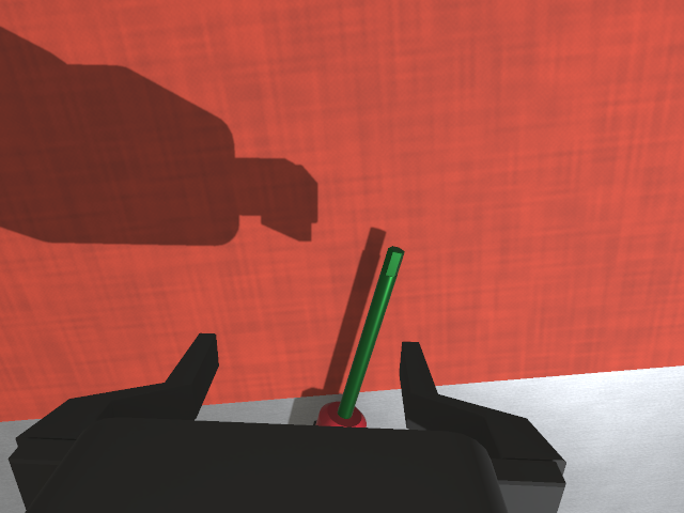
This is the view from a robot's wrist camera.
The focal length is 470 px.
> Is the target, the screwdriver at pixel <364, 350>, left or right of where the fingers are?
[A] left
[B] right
B
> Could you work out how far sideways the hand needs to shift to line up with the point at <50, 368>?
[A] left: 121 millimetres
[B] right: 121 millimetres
A
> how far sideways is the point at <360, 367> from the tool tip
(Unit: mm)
right: 16 millimetres
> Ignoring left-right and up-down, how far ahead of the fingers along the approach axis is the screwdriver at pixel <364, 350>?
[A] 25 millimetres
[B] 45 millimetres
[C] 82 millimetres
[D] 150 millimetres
B
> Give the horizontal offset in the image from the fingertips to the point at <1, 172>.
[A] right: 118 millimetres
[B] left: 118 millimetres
B
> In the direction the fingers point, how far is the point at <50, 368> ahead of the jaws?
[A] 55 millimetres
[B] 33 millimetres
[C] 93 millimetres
A
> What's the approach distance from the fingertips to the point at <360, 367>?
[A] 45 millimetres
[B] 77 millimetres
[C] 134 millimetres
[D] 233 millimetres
A
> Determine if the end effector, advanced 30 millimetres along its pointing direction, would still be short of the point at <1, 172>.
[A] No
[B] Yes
B
